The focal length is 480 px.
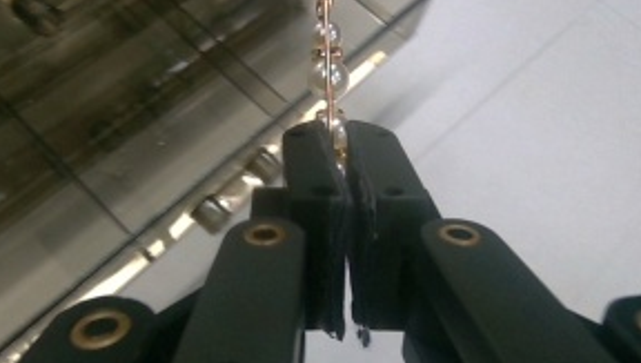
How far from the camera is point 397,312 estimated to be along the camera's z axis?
0.289ft

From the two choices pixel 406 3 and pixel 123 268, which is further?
pixel 406 3

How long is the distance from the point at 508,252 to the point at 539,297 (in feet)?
0.035

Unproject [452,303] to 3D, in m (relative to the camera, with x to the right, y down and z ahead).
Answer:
(0.018, 0.017, 0.067)

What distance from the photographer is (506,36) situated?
0.270 m

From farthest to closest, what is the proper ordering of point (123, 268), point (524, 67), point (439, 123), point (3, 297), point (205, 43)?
point (524, 67) → point (439, 123) → point (205, 43) → point (3, 297) → point (123, 268)

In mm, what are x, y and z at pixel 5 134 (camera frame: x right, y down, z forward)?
(-110, -16, 164)

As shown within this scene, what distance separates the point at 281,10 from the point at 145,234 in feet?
0.482

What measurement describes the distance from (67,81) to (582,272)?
0.725 feet

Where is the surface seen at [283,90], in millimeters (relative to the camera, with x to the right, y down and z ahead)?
(-18, -44, 239)

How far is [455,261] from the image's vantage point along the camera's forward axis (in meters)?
0.073

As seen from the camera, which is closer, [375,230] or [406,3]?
[375,230]

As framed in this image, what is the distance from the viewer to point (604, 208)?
228mm

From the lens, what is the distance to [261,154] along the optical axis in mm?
164

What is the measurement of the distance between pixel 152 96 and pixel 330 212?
15.3 centimetres

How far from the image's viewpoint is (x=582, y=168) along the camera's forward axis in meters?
0.237

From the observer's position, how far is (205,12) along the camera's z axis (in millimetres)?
202

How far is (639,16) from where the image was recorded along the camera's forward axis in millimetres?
288

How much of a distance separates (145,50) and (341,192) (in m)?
0.137

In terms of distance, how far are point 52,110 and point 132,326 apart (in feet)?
0.461

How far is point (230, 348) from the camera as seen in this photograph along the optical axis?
56 mm

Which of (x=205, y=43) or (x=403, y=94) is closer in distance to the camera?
(x=205, y=43)

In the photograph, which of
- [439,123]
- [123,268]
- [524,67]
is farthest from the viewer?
[524,67]
